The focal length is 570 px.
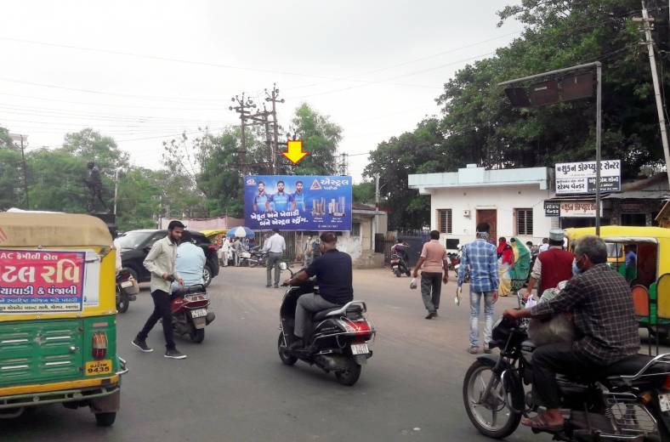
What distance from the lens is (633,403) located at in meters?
4.07

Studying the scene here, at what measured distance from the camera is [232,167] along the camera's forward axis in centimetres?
4184

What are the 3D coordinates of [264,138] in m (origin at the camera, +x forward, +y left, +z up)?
(50.62, 6.27, 7.24)

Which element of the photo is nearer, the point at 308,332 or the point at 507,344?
the point at 507,344

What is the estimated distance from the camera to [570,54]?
22891 mm

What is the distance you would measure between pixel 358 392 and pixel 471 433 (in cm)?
164

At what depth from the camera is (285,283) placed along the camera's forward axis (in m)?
7.50

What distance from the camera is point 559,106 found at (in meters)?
24.5

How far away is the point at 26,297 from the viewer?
4734 mm

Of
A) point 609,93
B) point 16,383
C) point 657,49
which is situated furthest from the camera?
point 609,93

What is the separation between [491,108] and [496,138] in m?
2.61

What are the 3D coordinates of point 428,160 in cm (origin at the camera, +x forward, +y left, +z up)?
(3612, -586, 383)

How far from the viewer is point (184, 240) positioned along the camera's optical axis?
10570 mm

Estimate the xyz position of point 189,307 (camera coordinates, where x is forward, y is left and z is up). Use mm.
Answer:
(8930, 2270, -1343)

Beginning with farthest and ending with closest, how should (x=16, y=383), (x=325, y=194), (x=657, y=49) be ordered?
(x=325, y=194), (x=657, y=49), (x=16, y=383)

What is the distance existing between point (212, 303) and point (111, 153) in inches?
2208

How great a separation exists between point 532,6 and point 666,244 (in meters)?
21.6

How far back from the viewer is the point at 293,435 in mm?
4969

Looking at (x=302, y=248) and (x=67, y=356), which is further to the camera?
(x=302, y=248)

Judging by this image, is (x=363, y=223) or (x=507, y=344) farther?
(x=363, y=223)

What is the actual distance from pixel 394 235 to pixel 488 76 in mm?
10373

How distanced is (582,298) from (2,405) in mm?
4549

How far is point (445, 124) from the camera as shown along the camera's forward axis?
34844mm
